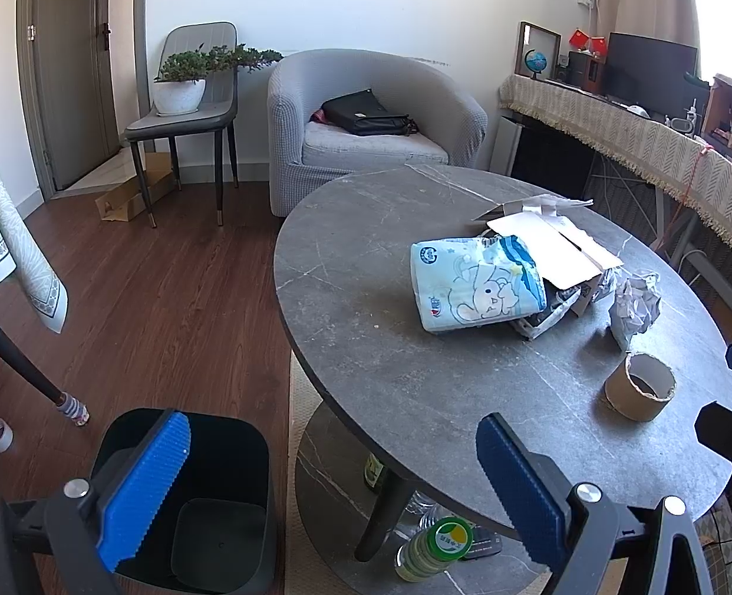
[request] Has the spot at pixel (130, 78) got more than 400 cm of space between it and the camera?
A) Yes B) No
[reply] B
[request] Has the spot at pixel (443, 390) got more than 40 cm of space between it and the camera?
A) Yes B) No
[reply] B
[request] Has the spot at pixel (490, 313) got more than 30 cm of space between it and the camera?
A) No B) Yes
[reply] A
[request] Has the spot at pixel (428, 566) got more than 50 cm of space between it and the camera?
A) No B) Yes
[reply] A
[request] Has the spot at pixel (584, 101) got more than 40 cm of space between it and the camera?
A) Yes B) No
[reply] A
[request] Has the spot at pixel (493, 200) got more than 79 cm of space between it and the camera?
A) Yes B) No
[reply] B
